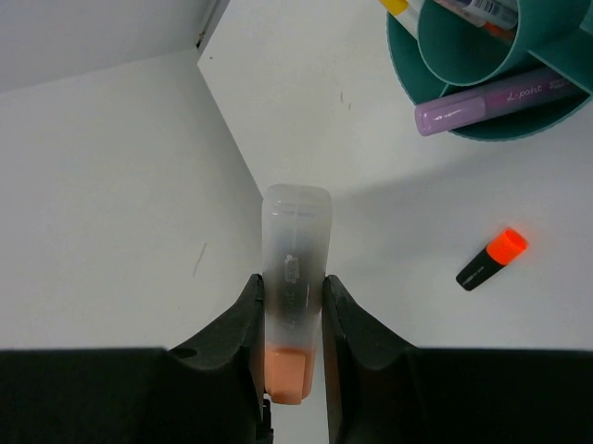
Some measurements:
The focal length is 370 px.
Weighing the stubby orange marker at pixel <493, 257> against the spot at <218, 87> for camera distance, the nearer is the stubby orange marker at pixel <493, 257>.
In this photo, of the spot at <227, 55> and the spot at <139, 201>, the more distant one is the spot at <139, 201>.
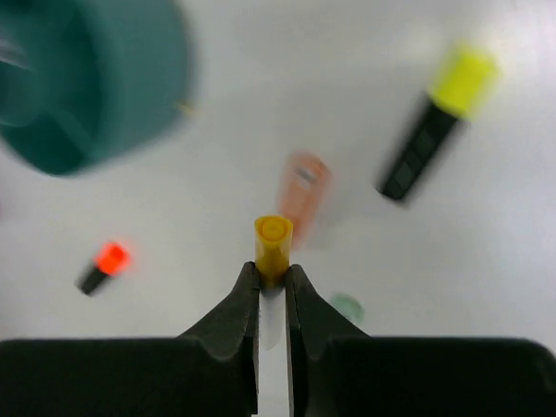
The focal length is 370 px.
Weighing the spot at <260, 370> against the thin pen at pixel <273, 239> for camera distance, the nearer is the thin pen at pixel <273, 239>.
In this photo, of the spot at <118, 240> and the spot at <17, 132>, the more distant one is the spot at <118, 240>.
